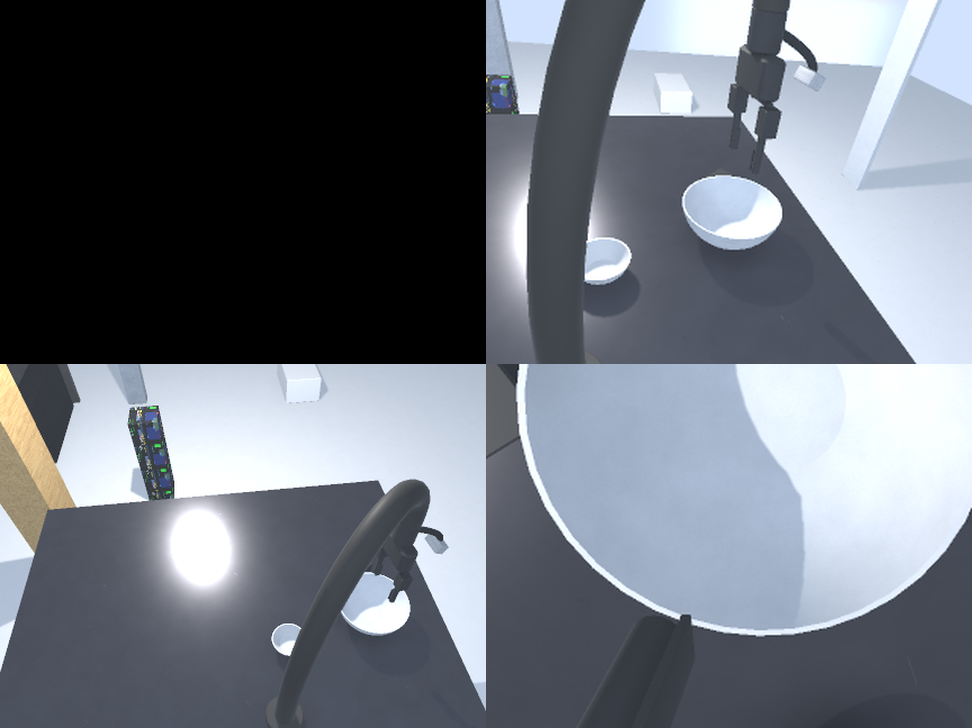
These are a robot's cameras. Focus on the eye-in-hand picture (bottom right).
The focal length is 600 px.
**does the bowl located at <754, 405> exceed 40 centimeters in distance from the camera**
no

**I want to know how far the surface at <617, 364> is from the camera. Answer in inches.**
approximately 11.2 inches

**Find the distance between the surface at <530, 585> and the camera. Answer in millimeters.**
approximately 374 millimeters

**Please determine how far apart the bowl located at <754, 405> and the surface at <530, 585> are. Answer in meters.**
approximately 0.171 meters

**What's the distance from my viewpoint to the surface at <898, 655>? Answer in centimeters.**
approximately 36.6 centimeters

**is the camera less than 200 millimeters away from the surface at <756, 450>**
no

